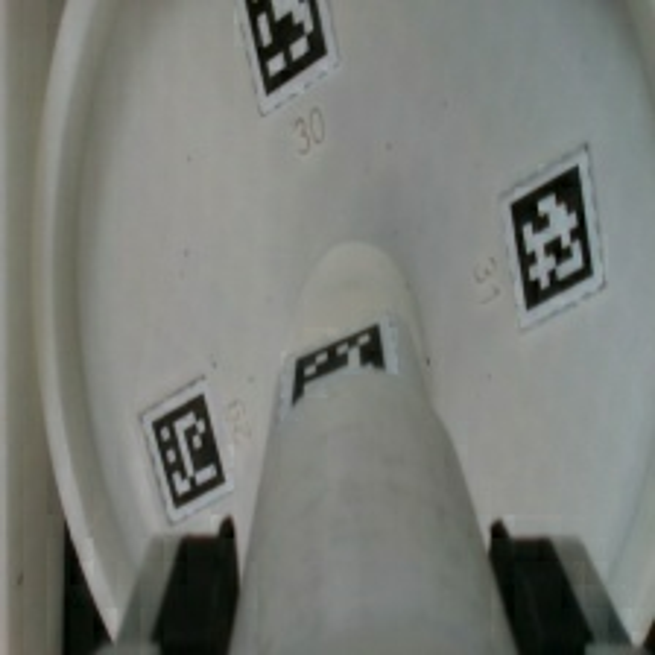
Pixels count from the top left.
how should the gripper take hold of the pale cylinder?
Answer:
close the fingers evenly on its two opposite sides, keeping it centered between them.
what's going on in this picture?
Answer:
a gripper's dark-padded fingers sit on either side of a pale cylinder, with a big round off-white surface behind it carrying black and white square markers.
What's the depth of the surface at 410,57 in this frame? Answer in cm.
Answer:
I'd say 13.5cm.
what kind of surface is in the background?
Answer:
it's a smooth, off-white round surface with a raised rim and a few small specks.
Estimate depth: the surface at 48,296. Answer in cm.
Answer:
It's roughly 14.3cm from the lens.
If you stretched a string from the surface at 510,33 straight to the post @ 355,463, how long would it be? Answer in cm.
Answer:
Straight line: 9.7cm.
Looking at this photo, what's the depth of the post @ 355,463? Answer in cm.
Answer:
7.0cm, roughly.
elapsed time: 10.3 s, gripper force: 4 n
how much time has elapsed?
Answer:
10.3 s
